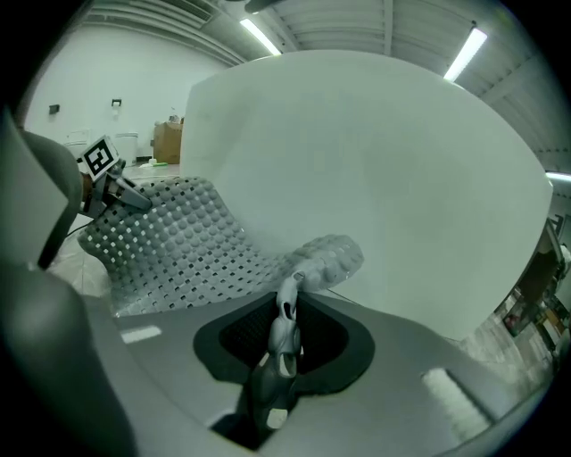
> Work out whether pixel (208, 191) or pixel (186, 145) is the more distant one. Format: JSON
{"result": "pixel (186, 145)"}
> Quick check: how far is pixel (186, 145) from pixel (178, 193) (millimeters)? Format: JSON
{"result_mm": 347}
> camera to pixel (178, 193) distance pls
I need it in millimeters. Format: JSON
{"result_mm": 272}
